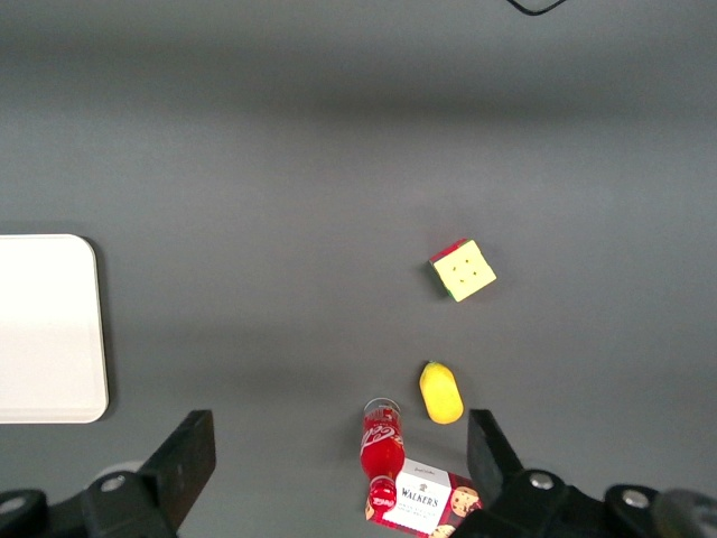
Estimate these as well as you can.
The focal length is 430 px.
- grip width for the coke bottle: 0.05 meters
